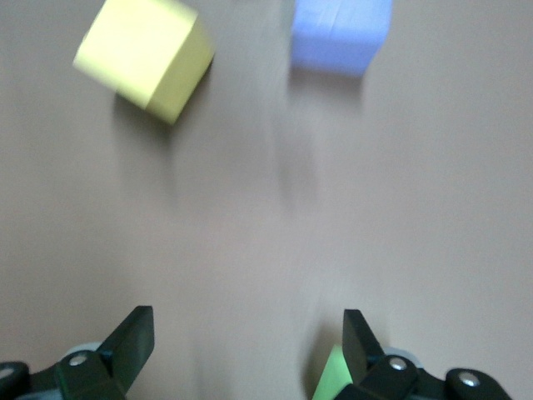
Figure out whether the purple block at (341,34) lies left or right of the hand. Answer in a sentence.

With respect to the fingers, the purple block at (341,34) is located on the right.

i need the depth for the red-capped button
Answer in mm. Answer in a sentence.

I can't answer that: there isn't a red-capped button in the photo.

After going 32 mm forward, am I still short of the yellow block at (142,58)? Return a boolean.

true

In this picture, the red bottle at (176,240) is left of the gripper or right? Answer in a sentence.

There isn't a red bottle in this view.

